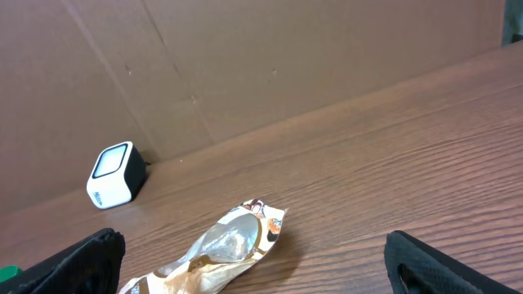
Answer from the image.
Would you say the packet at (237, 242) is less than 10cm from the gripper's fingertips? no
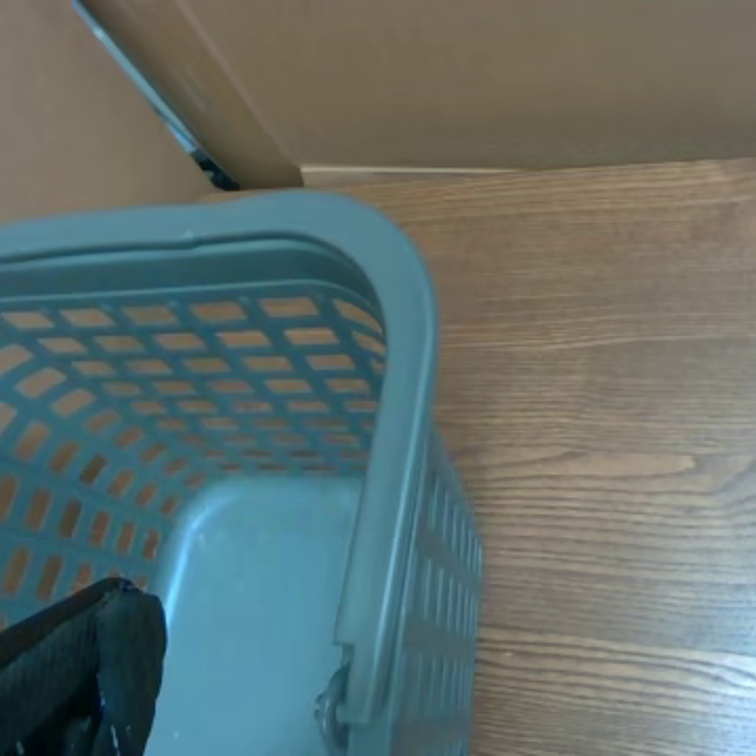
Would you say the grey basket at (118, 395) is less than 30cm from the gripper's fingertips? no
